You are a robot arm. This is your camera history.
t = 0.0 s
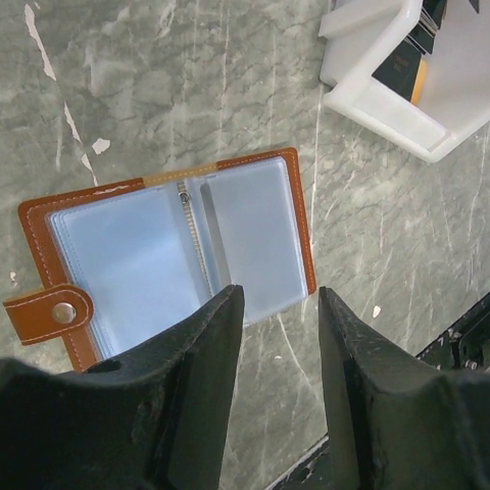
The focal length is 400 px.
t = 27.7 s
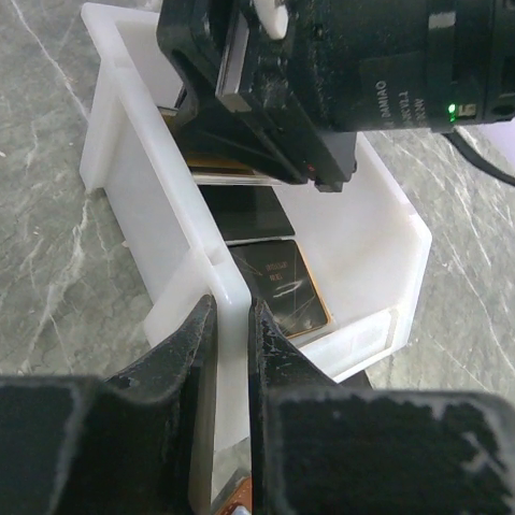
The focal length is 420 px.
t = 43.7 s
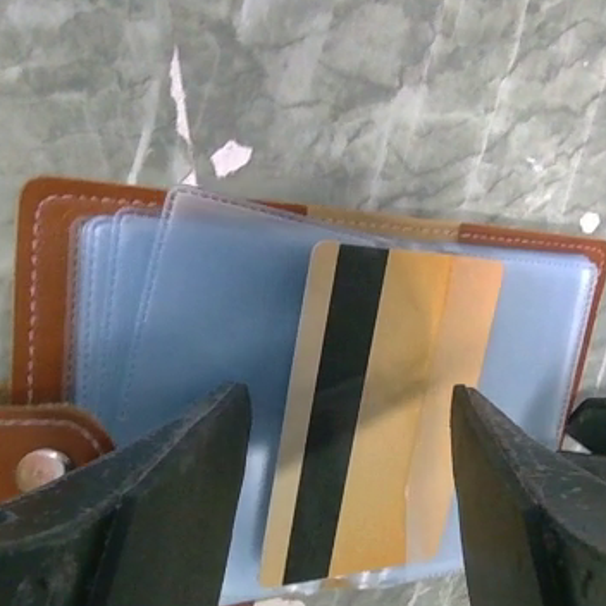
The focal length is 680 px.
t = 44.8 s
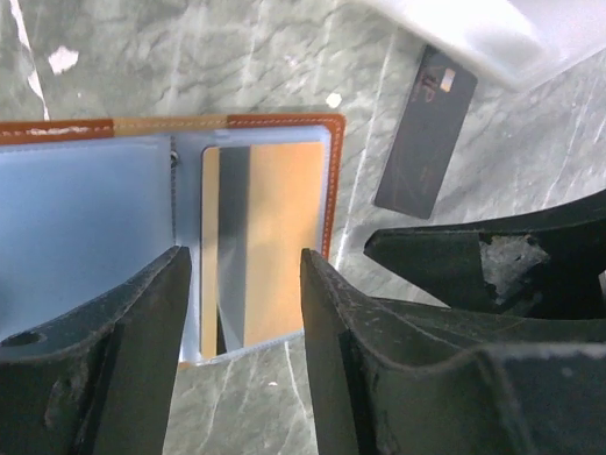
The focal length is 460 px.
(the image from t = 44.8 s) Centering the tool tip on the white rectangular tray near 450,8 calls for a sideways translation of 0.069 m to the right.
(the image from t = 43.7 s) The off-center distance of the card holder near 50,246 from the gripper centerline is 0.063 m to the left.
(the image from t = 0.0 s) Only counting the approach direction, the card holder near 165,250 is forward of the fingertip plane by 0.052 m.
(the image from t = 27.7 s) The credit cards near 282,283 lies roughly 0.083 m from the fingertips.
